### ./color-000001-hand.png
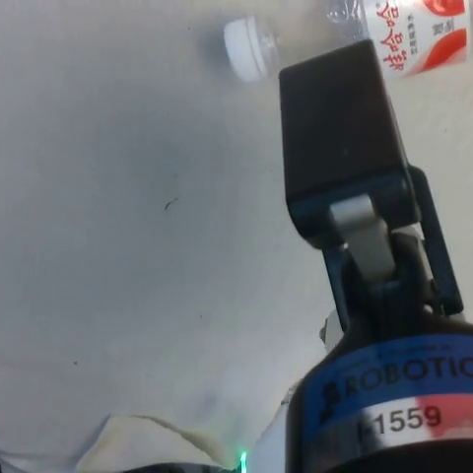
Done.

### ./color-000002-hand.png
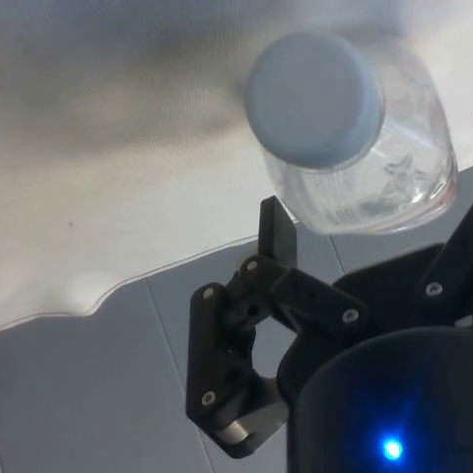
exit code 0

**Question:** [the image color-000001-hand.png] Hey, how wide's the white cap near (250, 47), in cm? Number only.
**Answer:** 1.8

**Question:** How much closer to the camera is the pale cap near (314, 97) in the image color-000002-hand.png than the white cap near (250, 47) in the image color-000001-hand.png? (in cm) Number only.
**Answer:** 17.0

